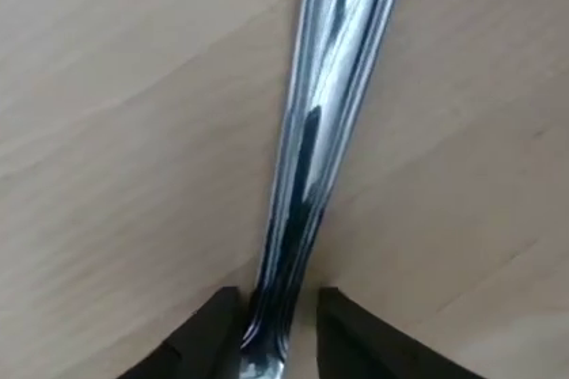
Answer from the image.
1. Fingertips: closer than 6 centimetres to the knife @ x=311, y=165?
yes
